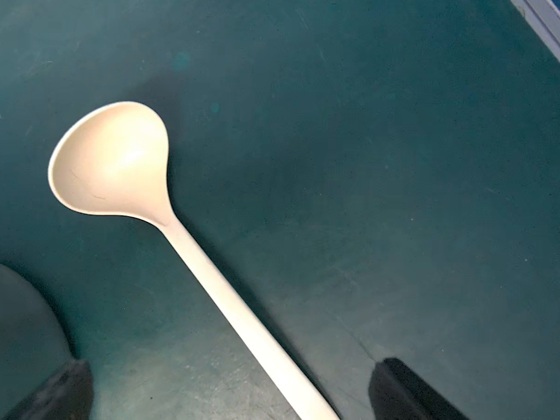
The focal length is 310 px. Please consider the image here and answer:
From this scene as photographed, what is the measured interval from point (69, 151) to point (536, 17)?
0.360 meters

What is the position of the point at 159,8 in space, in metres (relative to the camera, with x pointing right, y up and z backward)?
(-0.116, 0.181, -0.282)

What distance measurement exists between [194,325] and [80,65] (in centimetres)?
25.7

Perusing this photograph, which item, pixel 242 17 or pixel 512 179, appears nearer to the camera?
pixel 512 179

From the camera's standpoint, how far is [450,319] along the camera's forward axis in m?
0.236

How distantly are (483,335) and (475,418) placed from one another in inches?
1.93

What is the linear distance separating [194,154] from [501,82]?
236 mm

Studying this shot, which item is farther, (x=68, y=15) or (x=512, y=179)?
(x=68, y=15)

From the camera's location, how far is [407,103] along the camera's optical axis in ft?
0.851

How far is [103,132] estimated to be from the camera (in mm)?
214

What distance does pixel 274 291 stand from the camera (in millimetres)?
241

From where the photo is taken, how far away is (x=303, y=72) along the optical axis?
0.874 feet

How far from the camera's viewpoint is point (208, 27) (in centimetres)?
27.6

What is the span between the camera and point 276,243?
246 millimetres

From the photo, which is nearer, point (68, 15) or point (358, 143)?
point (358, 143)

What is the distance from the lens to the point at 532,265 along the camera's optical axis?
0.240m

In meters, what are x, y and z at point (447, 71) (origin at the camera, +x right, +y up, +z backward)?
(0.124, 0.098, -0.262)

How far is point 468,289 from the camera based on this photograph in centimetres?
23.8

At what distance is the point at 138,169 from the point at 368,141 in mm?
183

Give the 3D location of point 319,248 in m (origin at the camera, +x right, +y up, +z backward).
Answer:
(0.028, -0.027, -0.245)

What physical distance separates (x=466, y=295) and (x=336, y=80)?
17.4 centimetres
